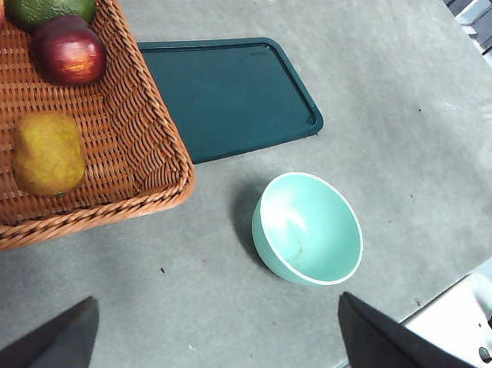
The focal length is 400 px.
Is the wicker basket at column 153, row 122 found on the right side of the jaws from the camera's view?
No
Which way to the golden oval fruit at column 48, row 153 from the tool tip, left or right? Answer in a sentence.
Horizontally, the golden oval fruit at column 48, row 153 is offset from the gripper to the left.
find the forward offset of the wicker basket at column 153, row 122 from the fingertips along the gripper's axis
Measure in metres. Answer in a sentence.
Measured along the approach axis, the fingertips are short of the wicker basket at column 153, row 122 by 0.267 metres.
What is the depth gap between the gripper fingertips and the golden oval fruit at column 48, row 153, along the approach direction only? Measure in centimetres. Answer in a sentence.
Measured along the approach axis, the fingertips are short of the golden oval fruit at column 48, row 153 by 19.7 centimetres.
